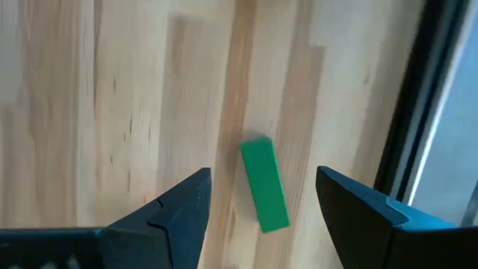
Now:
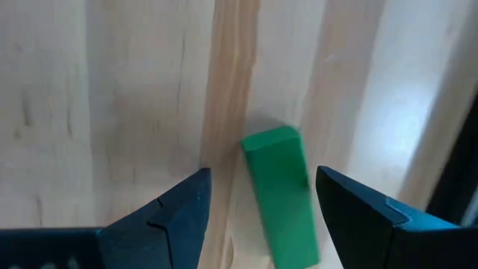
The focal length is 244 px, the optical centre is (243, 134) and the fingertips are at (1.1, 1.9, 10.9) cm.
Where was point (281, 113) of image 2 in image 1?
[263, 130]
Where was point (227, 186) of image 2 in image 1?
[231, 174]
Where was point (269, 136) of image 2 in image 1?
[256, 143]
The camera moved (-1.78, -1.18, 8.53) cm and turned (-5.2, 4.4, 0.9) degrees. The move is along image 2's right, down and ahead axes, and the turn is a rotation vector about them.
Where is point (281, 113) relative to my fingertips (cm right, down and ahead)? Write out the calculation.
In image 1: (263, 130)
Lens distortion: small
Corrected for the turn = (263, 130) rotated by (5.2, -4.4, -0.9) degrees = (244, 108)
Disparity in x = 244 - 281 = -37 px
Pixels from centre = 244 - 243 = 1 px
Depth = (focal length * move right - pixels from centre * move ahead) / disparity = (244 * (-1.78) - 1 * 8.53) / (-37) = (-434.32 - 8.53) / (-37) = -442.85 / (-37) = 12.0 cm
Right of the camera = (x - centre x) * depth / focal length = (281 - 243) * 12.0 / 244 = 1.9 cm
Down from the camera = (y - centre y) * depth / focal length = (113 - 134) * 12.0 / 244 = -1.0 cm
From the fingertips = (right, down, depth) - fingertips = (1.9, -1.0, 12.0) - (1.1, 1.9, 10.9) = (0.8, -2.9, 1.1) cm
Between the fingers? no
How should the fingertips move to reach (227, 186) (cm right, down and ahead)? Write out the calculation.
In image 1: (231, 174)
Lens distortion: small
Corrected for the turn = (231, 174) rotated by (5.2, -4.4, -0.9) degrees = (213, 152)
Disparity in y = 152 - 186 = -34 px
Pixels from centre = 152 - 134 = 18 px
Depth = (focal length * move down - pixels from centre * move ahead) / disparity = (244 * (-1.18) - 18 * 8.53) / (-34) = (-287.92 - 153.54) / (-34) = -441.46 / (-34) = 13.0 cm
Right of the camera = (x - centre x) * depth / focal length = (227 - 243) * 13.0 / 244 = -0.9 cm
Down from the camera = (y - centre y) * depth / focal length = (186 - 134) * 13.0 / 244 = 2.8 cm
From the fingertips = (right, down, depth) - fingertips = (-0.9, 2.8, 13.0) - (1.1, 1.9, 10.9) = (-2.0, 0.9, 2.1) cm
Between the fingers? no
